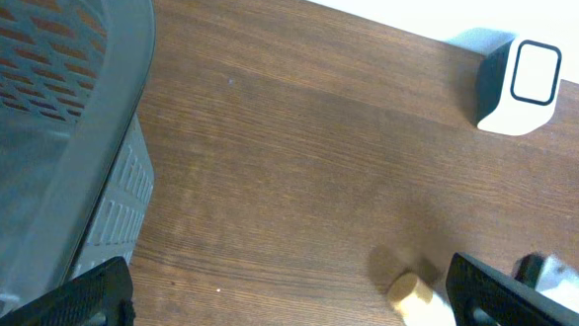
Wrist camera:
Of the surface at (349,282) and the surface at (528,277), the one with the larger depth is the surface at (349,282).
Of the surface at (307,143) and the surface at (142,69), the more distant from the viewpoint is the surface at (307,143).
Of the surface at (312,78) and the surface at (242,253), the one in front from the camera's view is the surface at (242,253).
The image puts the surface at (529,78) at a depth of 448 mm.
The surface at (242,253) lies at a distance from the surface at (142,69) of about 297 mm.
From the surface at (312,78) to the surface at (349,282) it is 283 mm.
